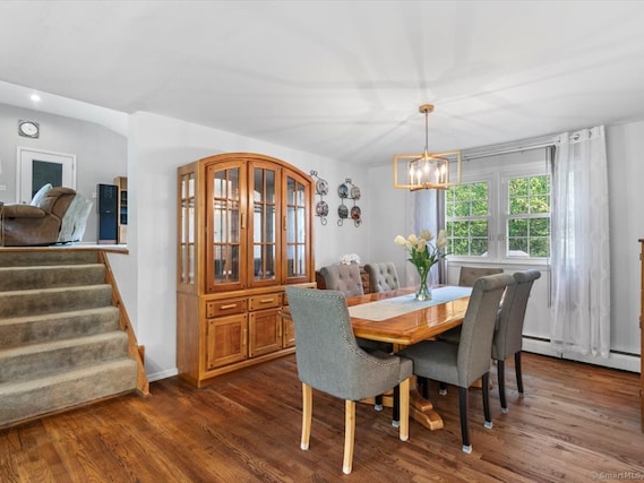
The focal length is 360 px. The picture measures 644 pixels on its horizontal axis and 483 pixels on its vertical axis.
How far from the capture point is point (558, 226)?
369cm

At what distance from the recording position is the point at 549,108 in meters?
3.01

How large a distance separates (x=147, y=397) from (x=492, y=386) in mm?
2823

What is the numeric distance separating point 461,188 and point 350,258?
5.50 feet

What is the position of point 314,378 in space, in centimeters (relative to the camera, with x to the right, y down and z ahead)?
(-4, 77, 206)

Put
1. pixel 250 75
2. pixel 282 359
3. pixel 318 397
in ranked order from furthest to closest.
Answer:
pixel 282 359 > pixel 318 397 > pixel 250 75

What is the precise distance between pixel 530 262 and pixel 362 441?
9.55 ft

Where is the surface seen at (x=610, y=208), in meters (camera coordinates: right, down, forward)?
(2.85, -0.32, 3.54)

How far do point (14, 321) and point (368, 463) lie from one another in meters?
2.79

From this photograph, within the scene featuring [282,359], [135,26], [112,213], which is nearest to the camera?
[135,26]

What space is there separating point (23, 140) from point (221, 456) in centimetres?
674

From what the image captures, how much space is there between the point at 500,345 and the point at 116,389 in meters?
2.90

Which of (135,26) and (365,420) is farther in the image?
(365,420)

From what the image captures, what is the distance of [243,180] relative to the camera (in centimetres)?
344

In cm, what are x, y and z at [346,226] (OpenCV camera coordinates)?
(36, -21, 523)

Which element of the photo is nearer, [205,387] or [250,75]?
[250,75]

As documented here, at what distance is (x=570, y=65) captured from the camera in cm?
226

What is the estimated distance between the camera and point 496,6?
1699 millimetres

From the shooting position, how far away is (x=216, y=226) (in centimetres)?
329

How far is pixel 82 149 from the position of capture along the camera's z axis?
6859 mm

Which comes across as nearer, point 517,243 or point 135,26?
point 135,26

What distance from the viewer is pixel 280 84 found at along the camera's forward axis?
258 cm

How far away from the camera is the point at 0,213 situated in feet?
14.0
